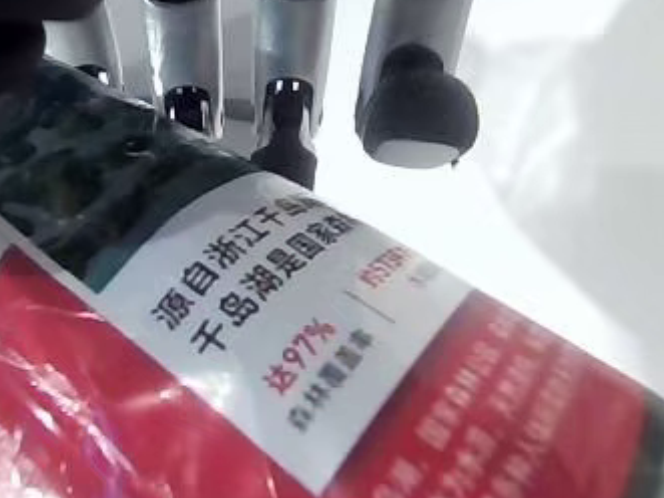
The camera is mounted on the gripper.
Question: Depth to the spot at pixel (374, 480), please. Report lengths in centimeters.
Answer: 6.6

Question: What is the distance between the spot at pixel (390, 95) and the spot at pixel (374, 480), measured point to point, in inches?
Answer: 3.1

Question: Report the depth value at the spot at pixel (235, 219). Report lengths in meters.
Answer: 0.082

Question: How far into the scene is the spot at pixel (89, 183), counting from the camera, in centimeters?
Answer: 8.4

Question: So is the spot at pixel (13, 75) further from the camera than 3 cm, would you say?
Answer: yes

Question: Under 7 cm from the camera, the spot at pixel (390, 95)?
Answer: no

